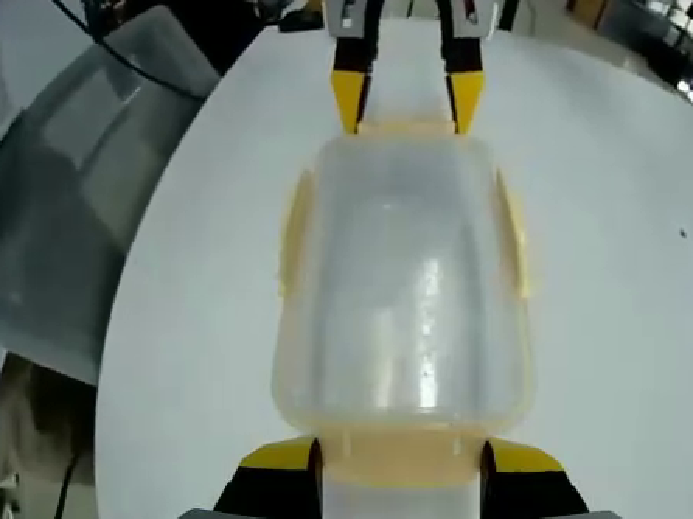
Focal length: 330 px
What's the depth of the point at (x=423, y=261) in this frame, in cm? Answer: Looks like 19.1 cm.
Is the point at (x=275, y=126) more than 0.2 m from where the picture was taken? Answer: yes
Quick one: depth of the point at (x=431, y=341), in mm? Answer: It's about 164 mm away.
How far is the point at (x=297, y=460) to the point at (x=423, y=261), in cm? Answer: It's about 13.5 cm.
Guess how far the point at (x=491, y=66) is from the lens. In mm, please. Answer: It's 390 mm away.
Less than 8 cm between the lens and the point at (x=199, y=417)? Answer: no
